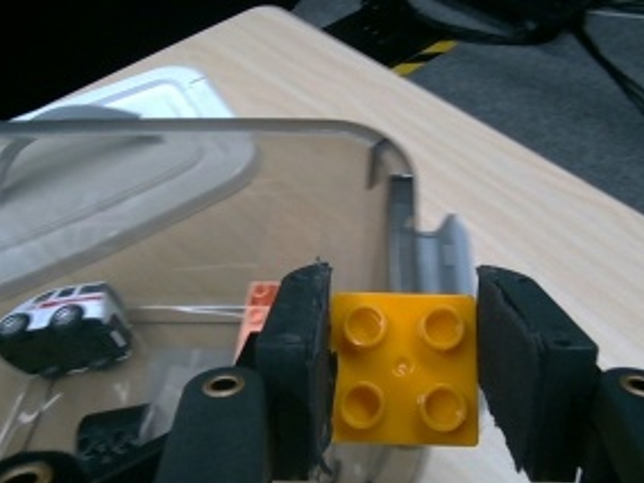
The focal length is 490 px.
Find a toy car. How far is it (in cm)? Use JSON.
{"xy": [64, 334], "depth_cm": 25.4}
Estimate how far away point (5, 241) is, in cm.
33.4
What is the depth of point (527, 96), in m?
1.42
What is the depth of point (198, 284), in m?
0.32
